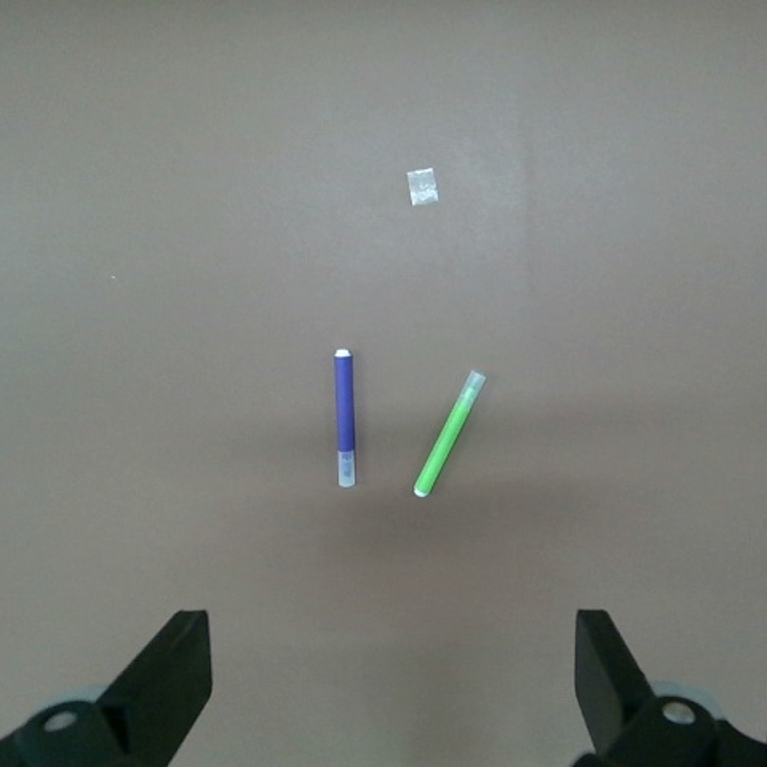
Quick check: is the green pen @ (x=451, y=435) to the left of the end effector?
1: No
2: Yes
1
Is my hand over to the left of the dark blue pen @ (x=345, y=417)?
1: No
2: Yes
1
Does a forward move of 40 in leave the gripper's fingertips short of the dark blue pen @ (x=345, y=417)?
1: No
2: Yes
1
